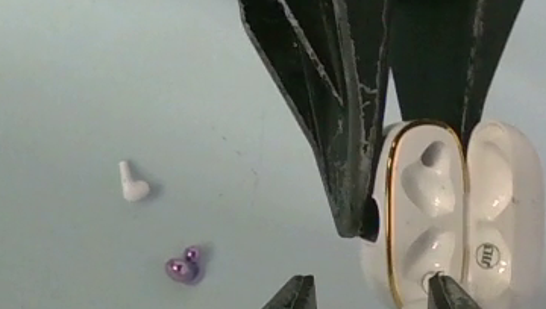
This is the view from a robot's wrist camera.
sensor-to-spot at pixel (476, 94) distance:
17.1 centimeters
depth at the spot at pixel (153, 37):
53.5 centimeters
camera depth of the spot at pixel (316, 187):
54.9 centimeters
